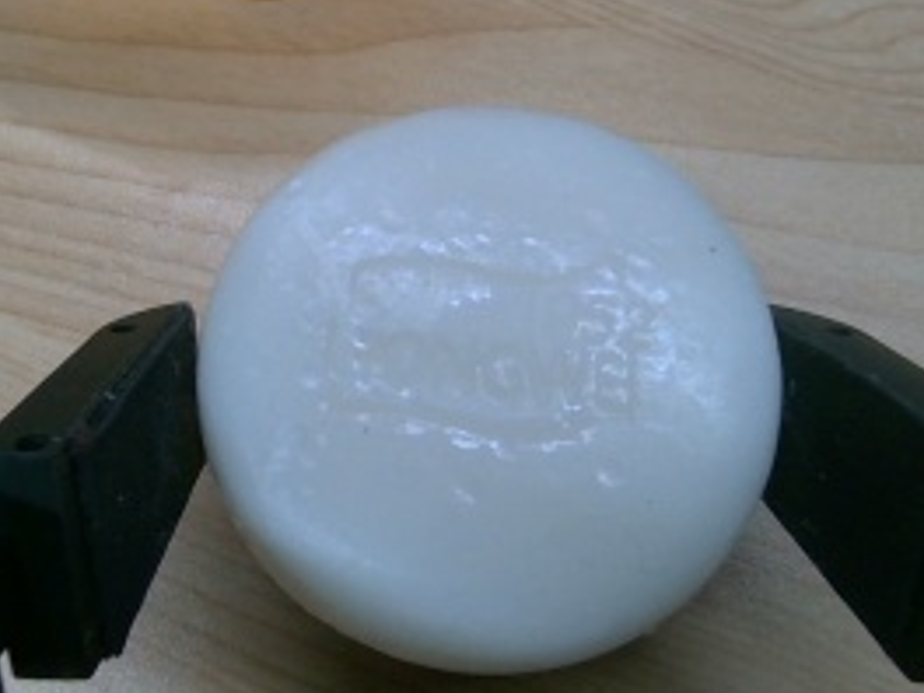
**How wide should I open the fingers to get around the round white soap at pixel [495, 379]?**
~5.8 centimeters

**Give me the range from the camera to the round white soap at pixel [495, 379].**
~7.3 centimeters

